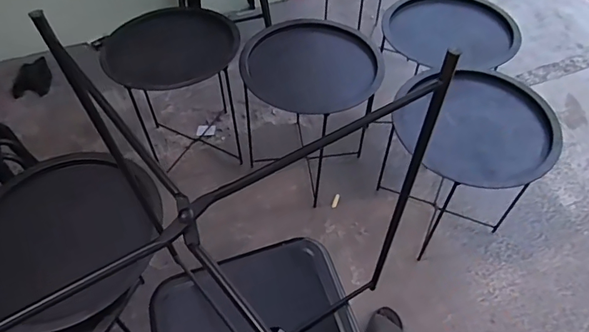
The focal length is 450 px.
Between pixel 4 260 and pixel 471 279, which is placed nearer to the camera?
pixel 4 260

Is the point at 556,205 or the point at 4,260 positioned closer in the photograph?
the point at 4,260

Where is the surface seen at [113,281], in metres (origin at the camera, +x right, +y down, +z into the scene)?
(-0.382, 0.243, 0.945)

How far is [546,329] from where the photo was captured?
5.058 ft

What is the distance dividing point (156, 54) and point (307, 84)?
0.514 metres

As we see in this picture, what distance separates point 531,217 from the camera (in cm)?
172.6

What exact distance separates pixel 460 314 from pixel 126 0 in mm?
2162

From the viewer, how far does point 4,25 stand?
2262mm

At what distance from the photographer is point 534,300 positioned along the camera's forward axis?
5.183ft

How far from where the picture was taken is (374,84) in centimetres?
141.4

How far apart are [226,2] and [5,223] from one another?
71.09 inches

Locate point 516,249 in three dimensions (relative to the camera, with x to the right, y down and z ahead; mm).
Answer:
(831, 312, 1675)

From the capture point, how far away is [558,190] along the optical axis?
1.763 meters

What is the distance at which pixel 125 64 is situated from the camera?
57.54 inches

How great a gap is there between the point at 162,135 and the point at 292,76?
2.546 ft

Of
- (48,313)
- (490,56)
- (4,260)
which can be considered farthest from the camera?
(490,56)

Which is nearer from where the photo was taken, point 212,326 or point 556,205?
point 212,326

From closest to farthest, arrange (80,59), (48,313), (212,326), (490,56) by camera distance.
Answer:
(212,326) < (48,313) < (490,56) < (80,59)

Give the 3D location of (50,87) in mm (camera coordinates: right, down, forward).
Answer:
(-1170, -377, 2152)

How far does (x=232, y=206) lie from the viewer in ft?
5.185

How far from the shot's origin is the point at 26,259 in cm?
102.6

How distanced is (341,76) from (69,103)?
1.338 metres

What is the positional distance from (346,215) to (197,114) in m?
0.848
